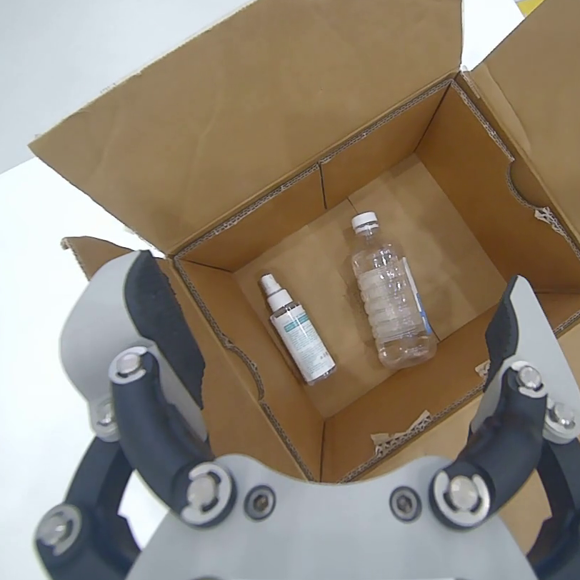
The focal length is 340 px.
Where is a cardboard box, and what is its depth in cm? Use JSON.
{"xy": [498, 226], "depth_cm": 37.4}
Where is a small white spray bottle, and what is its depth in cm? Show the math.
Position in the image: (298, 332)
Edges: (264, 275), (323, 378)
Size in the image = √((323 - 264)² + (378 - 275)²) = 119 px
Real size ≈ 13.8 cm
Depth = focal length · real size / size in the image = 340 · 13.8 / 119 = 39.4 cm
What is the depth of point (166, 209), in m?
0.251
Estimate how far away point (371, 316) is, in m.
0.398
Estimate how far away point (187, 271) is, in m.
0.287
